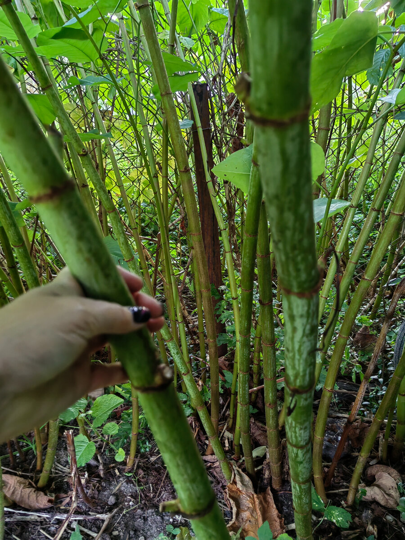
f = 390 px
Estimate the dried brown leaf @ (383,486)'s real width, not how big it looks in the image. I need it in cm.
Answer: 7.4 cm.
Say the depth of the dried brown leaf @ (383,486). I need it in cm.
Answer: 65.7 cm.
Which is closer to the camera if you compare the small green weed @ (331,512) and the large heart-shaped leaf @ (344,56)?
Answer: The large heart-shaped leaf.
Tell me the distance from the viewpoint to the dry stick on ground @ (74,468). I need it in cm.
Answer: 65.6 cm.
